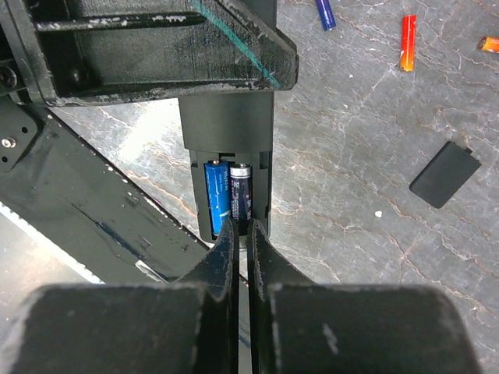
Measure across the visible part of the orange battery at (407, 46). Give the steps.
Real size ≈ 4.3 cm
Opposite edges: (406, 71), (409, 15)
Size in the image = √((409 − 406)² + (71 − 15)²) = 56 px
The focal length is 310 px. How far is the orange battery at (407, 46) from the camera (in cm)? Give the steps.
Depth = focal length × real size ÷ size in the image = 310 × 4.3 ÷ 56 = 23.8 cm
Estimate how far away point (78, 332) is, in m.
0.03
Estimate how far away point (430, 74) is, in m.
0.27
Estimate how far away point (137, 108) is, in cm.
29.1
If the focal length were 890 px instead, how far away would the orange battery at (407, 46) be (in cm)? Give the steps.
Depth = focal length × real size ÷ size in the image = 890 × 4.3 ÷ 56 = 68.3 cm
